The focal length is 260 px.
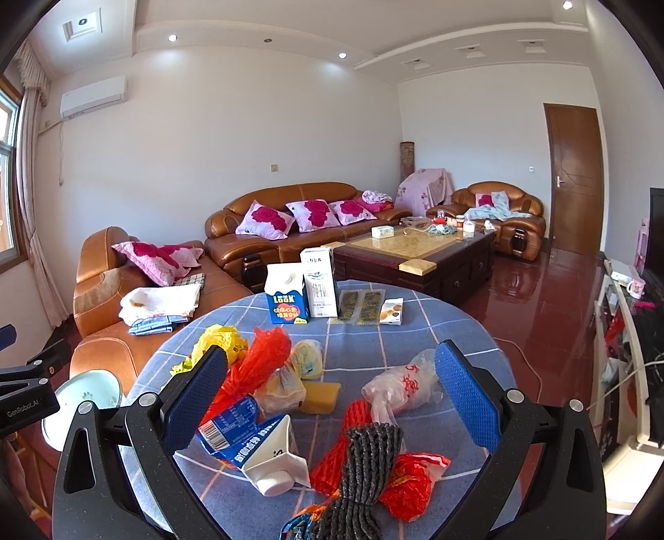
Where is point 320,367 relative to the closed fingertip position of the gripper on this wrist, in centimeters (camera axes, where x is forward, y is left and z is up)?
(18.6, 1.1, -8.6)

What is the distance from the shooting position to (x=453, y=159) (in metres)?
3.48

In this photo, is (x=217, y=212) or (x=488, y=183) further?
(x=488, y=183)

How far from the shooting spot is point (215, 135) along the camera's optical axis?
2334 mm

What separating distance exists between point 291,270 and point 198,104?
9.272 feet

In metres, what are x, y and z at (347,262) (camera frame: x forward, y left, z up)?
(1.552, -0.118, 0.063)

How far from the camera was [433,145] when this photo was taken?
3.71 metres

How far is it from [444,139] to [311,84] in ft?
7.45

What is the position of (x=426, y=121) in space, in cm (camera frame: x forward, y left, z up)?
(364.2, -169.1, 260.8)

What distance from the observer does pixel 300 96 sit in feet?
9.29

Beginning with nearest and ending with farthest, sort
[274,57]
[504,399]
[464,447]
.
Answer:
[504,399] < [464,447] < [274,57]

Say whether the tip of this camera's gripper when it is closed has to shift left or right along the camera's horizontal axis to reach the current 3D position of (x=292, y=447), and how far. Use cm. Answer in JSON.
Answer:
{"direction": "left", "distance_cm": 3.2}

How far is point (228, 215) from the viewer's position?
2.38 metres

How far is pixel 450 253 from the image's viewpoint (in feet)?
4.40

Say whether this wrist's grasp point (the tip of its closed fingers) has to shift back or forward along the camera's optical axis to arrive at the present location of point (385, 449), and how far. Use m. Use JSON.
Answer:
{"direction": "forward", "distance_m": 0.036}

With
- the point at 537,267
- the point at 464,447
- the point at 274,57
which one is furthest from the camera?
the point at 274,57

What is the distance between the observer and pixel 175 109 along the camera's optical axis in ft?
6.44

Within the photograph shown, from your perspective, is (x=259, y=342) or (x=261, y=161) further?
(x=261, y=161)

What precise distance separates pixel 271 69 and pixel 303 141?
3.699 ft

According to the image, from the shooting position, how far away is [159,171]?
2.06 m

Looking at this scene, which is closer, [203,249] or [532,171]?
[203,249]

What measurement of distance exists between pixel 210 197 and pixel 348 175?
1.98 metres

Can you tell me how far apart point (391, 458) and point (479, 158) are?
4156mm

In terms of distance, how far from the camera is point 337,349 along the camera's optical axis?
15.39 inches

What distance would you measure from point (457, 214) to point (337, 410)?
120.55 inches

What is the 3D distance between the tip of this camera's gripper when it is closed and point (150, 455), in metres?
0.10

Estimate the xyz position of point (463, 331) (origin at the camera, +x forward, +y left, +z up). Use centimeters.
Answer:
(37.1, -22.1, -9.6)
